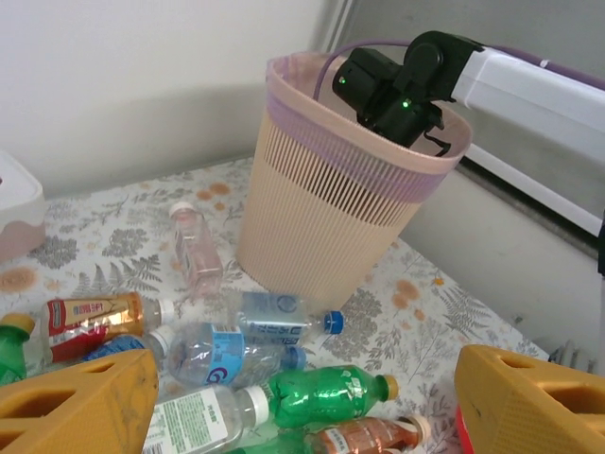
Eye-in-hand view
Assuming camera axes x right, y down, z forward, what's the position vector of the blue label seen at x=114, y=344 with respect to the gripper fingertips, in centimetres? -18.7, 8.3, 27.8
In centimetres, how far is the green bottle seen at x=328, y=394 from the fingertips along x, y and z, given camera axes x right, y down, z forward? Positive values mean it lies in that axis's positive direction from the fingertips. 3.1, 15.1, 31.7
